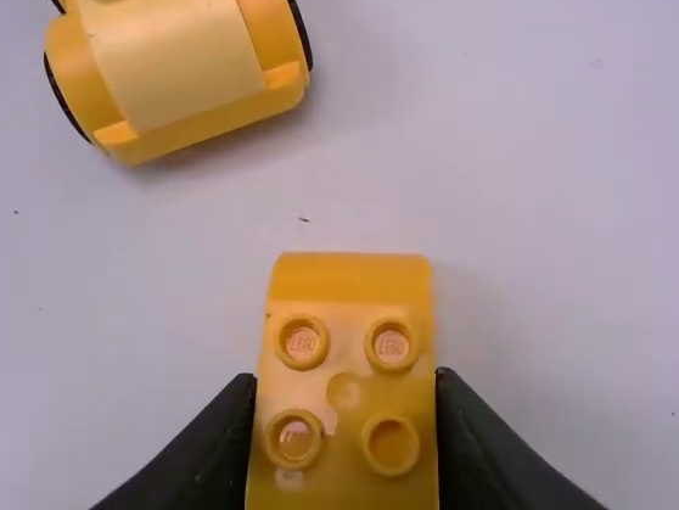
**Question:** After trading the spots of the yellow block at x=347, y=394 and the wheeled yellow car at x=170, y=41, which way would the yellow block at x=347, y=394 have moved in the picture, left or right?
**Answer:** Left

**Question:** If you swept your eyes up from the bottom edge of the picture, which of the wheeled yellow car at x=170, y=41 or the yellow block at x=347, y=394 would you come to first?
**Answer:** The yellow block

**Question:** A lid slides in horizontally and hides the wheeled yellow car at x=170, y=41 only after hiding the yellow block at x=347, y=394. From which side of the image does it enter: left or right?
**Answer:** Right

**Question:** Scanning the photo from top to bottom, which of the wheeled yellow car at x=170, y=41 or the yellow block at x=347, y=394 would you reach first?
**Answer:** The wheeled yellow car

